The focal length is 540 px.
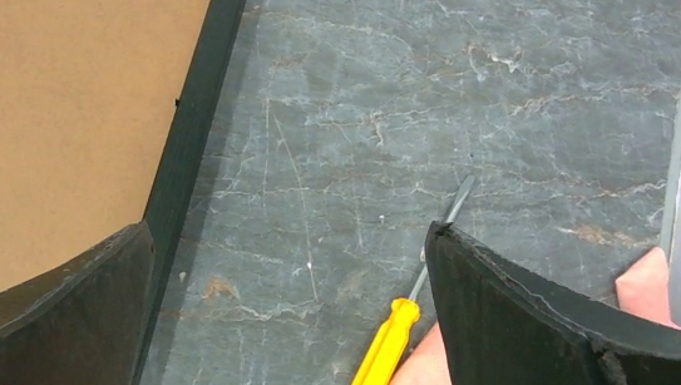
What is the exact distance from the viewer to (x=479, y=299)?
109 mm

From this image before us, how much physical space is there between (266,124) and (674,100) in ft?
0.960

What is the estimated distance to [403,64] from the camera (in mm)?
363

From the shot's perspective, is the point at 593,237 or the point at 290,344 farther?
the point at 593,237

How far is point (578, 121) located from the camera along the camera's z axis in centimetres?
38.2

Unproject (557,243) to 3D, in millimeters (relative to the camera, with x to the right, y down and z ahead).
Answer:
(136, 32, 357)

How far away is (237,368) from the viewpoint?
0.973ft

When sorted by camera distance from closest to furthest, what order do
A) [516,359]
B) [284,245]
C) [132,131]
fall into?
[516,359], [132,131], [284,245]

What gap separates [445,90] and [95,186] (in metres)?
0.227

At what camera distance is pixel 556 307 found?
0.090 meters

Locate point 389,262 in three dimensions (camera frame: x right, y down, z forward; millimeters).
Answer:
(28, 42, 330)

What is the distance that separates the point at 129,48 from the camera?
0.997 feet

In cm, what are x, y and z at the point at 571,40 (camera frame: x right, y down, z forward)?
(16.4, -10.9, 39.6)

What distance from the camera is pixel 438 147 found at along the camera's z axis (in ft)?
1.162

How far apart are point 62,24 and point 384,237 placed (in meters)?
0.228

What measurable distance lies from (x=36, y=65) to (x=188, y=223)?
0.124 metres

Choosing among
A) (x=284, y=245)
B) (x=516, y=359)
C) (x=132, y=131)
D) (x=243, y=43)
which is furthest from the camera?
(x=243, y=43)

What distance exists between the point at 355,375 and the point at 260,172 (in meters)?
0.129

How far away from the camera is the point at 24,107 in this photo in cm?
28.3

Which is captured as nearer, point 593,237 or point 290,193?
point 290,193

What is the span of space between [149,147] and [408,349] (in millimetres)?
186

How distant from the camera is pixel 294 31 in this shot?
351 mm
